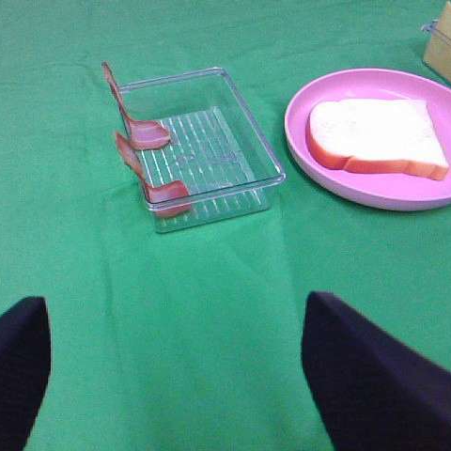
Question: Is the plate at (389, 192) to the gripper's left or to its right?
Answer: That's right.

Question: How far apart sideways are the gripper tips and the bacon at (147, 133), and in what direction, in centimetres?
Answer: My estimate is 2.4 centimetres to the left.

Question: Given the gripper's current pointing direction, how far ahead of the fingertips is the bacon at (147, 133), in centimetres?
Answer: Roughly 43.4 centimetres ahead of the tips.

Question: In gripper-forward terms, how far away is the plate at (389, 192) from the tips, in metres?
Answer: 0.333 metres ahead.

